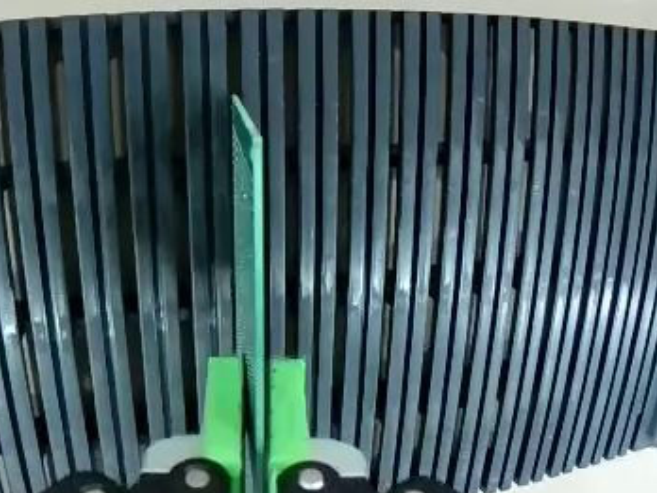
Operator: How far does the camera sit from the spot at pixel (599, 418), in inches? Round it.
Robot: I'd say 10 in.
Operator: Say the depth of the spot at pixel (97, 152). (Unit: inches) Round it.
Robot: Around 7 in.
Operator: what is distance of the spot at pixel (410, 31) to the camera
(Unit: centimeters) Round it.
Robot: About 19 cm.
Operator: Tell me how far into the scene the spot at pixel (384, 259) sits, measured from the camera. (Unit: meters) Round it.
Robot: It's 0.21 m away.
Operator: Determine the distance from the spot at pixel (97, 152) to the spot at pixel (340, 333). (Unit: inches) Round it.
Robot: They're about 4 in apart.
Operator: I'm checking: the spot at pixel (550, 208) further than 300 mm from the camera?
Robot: No.
